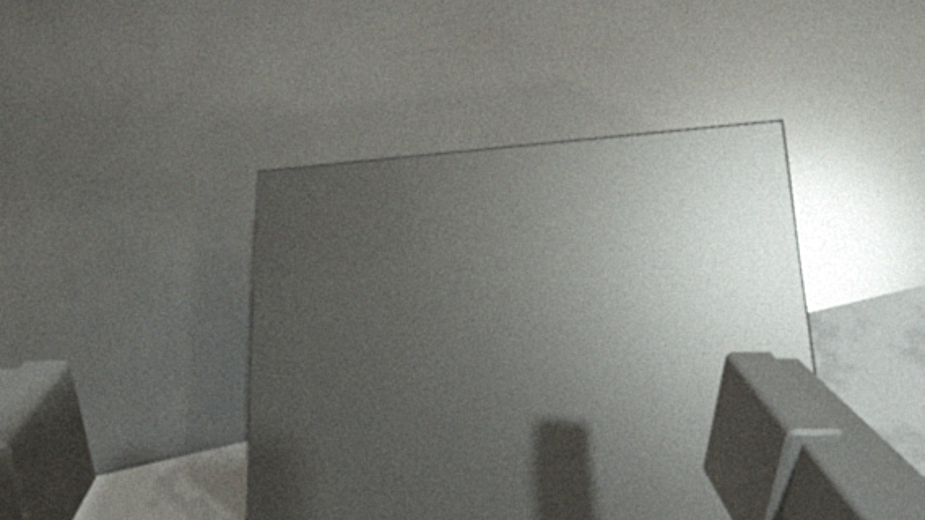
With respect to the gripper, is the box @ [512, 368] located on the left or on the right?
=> Right!
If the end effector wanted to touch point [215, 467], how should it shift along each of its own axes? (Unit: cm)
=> Should be 7.9 centimetres left, 14.6 centimetres down and 14.9 centimetres forward.
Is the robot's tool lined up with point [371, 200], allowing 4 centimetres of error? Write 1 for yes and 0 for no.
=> 1
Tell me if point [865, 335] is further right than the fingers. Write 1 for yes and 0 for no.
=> 1
